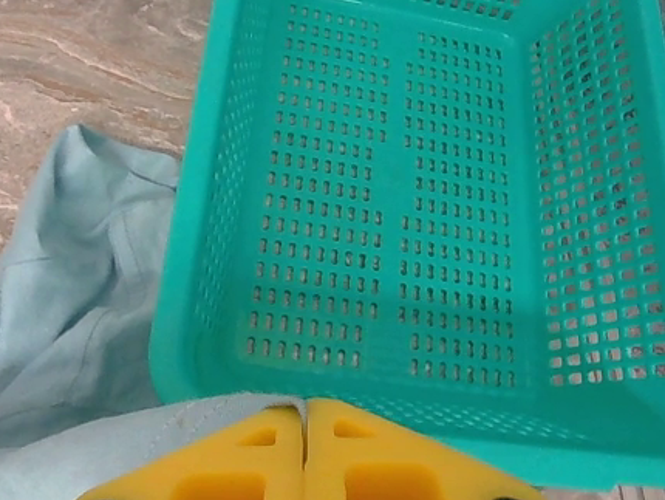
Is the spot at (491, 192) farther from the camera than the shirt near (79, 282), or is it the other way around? The spot at (491, 192)
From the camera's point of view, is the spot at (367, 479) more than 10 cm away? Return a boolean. False
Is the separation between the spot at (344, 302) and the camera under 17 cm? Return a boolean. False
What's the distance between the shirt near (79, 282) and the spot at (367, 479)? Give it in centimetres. Roughly 27.2 cm
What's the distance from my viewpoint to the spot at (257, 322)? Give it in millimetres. Roughly 352 mm
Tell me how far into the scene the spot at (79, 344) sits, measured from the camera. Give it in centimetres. Roughly 30.6 cm
